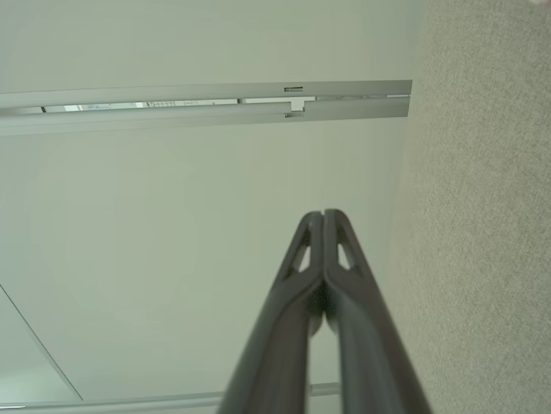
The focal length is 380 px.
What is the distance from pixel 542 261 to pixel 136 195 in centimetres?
68.1

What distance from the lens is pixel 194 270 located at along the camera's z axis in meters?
0.828

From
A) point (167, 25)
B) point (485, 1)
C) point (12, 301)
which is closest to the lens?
point (485, 1)

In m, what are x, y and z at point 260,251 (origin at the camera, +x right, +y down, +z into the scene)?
(-0.031, 0.091, 0.793)

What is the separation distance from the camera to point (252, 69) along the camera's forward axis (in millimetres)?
592

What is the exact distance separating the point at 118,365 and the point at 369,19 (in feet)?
3.313

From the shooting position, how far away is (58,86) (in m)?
0.623

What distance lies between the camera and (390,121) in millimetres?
624

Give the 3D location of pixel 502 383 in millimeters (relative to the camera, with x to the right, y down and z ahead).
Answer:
(137, 108, 220)

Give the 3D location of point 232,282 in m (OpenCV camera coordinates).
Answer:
(-0.093, 0.163, 0.846)

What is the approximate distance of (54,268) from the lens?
848 millimetres

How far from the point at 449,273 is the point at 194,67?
0.490 m

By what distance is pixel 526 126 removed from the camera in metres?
0.182

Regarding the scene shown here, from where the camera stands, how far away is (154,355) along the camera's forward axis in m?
1.000

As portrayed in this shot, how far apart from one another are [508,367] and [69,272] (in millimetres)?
861

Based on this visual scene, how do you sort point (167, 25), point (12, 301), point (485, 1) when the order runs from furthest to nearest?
point (12, 301)
point (167, 25)
point (485, 1)

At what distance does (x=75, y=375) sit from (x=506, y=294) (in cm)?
115.8

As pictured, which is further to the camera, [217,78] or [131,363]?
[131,363]

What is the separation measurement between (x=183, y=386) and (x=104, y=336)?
0.867ft

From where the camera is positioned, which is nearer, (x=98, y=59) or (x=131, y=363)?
(x=98, y=59)

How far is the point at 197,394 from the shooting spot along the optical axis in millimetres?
1088

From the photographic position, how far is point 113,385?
1086 millimetres
